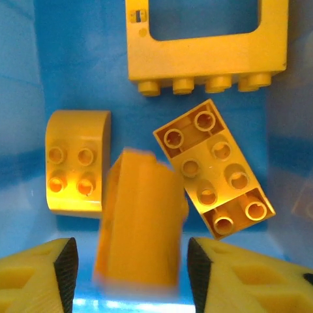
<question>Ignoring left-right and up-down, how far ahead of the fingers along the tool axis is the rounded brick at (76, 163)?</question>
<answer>4.8 cm</answer>
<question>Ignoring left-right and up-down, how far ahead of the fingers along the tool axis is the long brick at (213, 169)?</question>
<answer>3.8 cm</answer>
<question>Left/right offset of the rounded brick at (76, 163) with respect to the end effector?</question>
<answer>2.8 cm to the left</answer>
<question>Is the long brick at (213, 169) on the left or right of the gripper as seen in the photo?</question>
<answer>right</answer>
